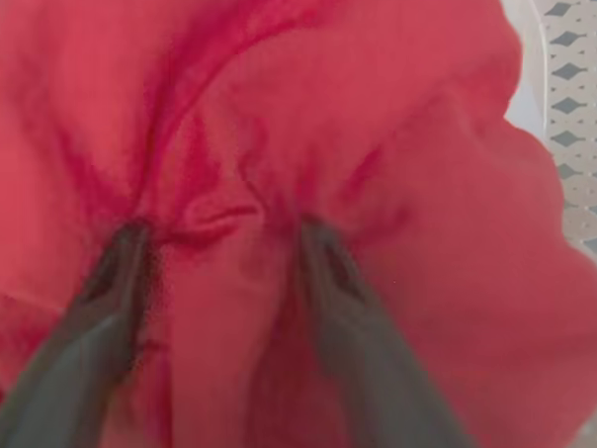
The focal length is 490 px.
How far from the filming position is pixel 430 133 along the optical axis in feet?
0.374

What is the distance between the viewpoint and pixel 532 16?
0.191 m

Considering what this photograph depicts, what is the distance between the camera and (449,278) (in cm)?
11.2

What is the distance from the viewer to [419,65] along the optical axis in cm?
11.5

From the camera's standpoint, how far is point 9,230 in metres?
0.092

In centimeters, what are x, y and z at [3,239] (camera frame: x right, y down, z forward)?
(-6.0, 0.3, 9.2)

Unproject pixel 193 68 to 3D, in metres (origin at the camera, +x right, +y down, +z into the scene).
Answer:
(-0.023, -0.034, 0.105)

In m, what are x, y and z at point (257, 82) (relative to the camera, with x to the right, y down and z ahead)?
(-0.009, -0.030, 0.103)

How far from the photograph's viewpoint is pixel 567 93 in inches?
7.73

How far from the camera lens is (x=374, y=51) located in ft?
0.358

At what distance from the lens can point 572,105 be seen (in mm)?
196

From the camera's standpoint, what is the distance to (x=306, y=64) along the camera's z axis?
4.12 inches
